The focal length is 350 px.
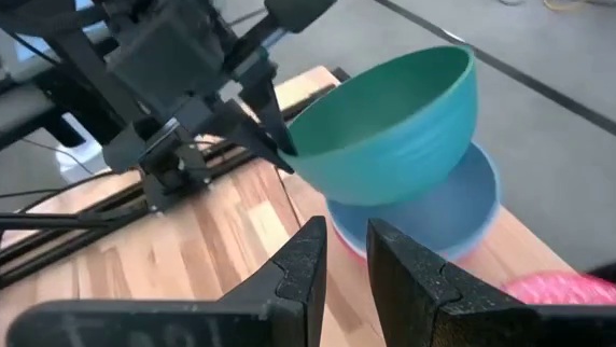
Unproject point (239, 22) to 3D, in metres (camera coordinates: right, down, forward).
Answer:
(-0.554, -1.229, 2.830)

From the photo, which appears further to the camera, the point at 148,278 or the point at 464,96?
the point at 148,278

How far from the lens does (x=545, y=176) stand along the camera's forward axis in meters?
1.45

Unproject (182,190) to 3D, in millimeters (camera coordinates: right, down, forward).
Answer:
(-238, 32, 667)

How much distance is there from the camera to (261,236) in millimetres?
601

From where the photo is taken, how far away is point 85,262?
63.3cm

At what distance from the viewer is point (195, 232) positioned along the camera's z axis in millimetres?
630

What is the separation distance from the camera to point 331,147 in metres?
0.33

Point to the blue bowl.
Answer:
(451, 209)

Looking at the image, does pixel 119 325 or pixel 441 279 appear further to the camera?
pixel 441 279

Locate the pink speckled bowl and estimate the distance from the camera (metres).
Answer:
(569, 292), 0.205 metres

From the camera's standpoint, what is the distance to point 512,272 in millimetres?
340

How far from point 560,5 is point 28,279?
9.661 feet

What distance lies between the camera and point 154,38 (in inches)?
7.77

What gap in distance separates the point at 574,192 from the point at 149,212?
1.55 meters

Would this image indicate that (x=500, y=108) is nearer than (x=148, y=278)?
No

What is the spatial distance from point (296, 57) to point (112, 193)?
1890 millimetres

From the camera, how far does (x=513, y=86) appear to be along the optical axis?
5.968 feet

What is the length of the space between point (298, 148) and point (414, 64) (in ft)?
0.40
